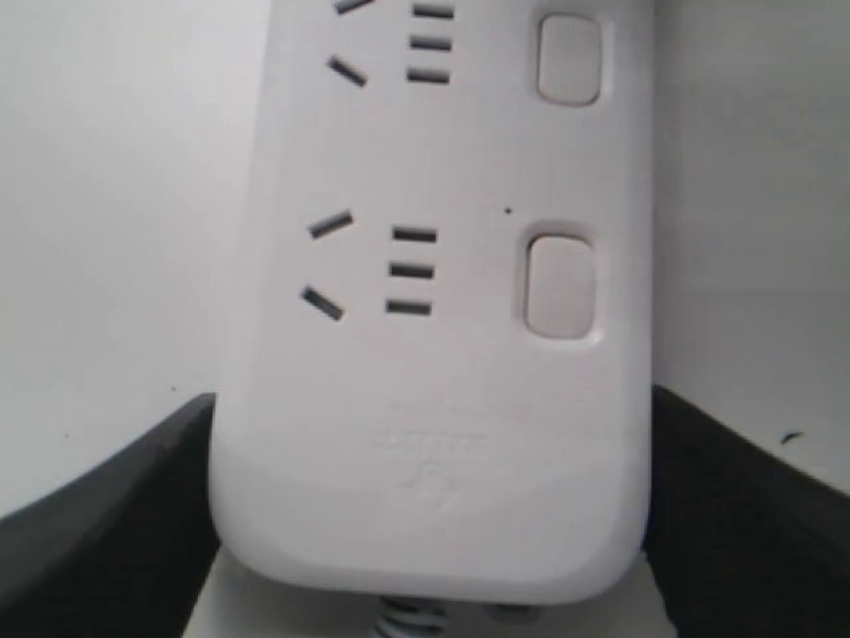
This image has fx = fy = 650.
Question: How much length does the switch near (562, 271) have?
Answer: 0.7 inches.

Question: How wide does the switch near (562, 271) measure?
Answer: 0.4 inches.

